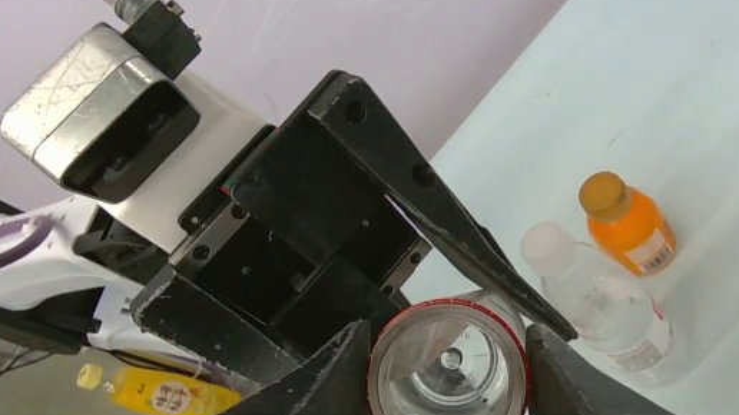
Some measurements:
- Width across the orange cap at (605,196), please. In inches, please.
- 1.7in
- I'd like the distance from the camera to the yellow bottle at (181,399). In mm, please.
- 763mm
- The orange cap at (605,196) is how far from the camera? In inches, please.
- 18.6in
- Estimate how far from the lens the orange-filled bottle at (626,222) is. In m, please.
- 0.483m
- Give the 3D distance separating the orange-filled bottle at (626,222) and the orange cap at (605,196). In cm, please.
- 3.2cm
